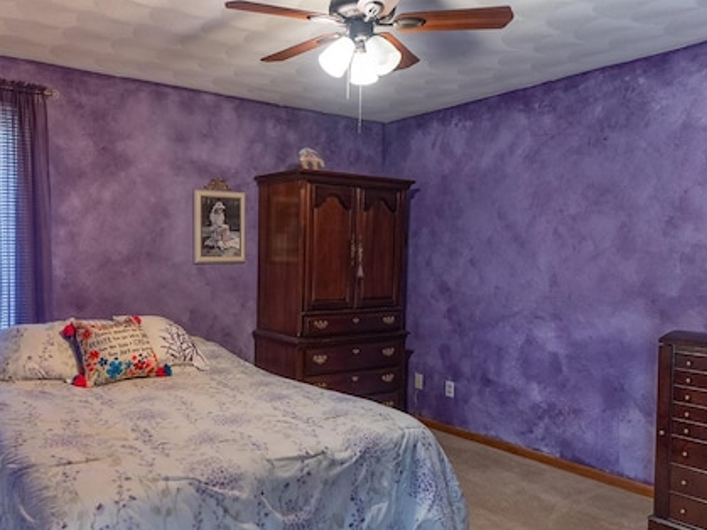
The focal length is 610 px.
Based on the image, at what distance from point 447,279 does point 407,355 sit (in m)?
0.65

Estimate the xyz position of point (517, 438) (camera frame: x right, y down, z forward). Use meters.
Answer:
(1.09, 1.17, 4.24)

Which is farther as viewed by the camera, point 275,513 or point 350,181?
point 350,181

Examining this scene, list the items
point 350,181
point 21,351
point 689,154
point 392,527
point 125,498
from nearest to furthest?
point 125,498 < point 392,527 < point 21,351 < point 689,154 < point 350,181

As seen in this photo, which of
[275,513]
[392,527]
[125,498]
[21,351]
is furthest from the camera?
[21,351]

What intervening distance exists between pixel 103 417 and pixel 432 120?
3433mm

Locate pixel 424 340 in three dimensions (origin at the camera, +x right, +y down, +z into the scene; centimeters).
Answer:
(54, 59, 486)

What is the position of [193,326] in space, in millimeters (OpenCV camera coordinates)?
(-1080, 414, 4024)

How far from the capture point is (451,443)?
175 inches

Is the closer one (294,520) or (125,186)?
(294,520)

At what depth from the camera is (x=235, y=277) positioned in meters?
4.26

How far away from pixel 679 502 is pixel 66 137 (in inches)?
147

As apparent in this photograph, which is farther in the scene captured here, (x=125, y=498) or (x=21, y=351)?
(x=21, y=351)

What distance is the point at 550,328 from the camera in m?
4.06

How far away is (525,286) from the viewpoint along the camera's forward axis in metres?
4.20

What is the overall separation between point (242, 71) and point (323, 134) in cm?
118

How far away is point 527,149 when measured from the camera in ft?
13.8

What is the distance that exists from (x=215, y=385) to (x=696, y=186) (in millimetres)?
2664

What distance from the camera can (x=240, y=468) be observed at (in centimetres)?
186

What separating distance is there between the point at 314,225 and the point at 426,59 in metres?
1.19

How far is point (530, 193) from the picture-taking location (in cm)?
418

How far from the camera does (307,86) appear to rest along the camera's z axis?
400 cm

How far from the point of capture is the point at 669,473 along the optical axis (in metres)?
3.12
